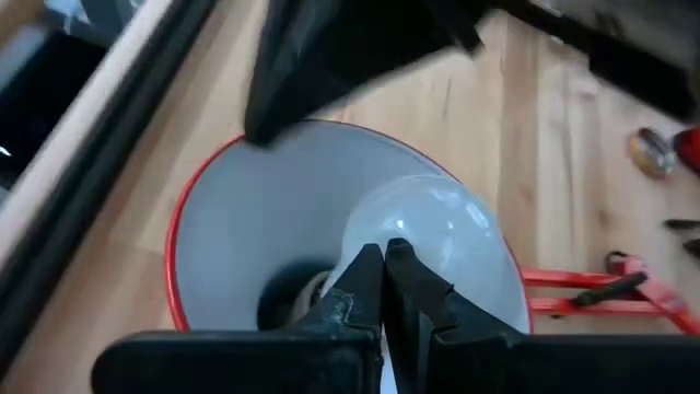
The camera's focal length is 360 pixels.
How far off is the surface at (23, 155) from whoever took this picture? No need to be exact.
About 18 cm
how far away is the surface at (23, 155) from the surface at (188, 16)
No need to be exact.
About 13 cm
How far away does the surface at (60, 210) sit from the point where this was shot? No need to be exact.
About 18 cm
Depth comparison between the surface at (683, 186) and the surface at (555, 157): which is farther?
The surface at (683, 186)
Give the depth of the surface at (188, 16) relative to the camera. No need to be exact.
About 23 cm
